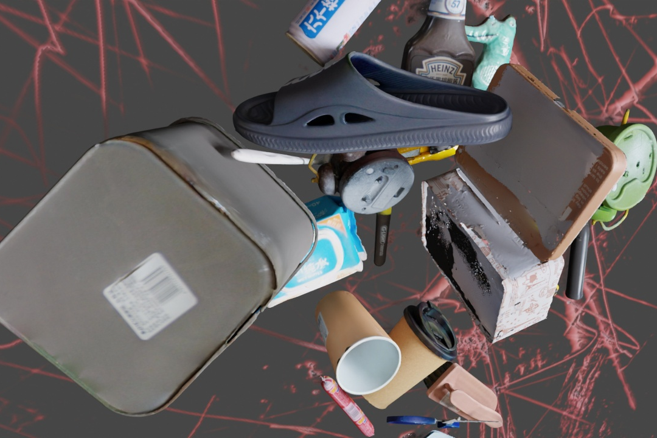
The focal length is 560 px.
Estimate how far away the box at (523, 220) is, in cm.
60.7
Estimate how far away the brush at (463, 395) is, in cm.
84.2
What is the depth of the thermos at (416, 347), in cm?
75.3
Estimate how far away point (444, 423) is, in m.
0.813
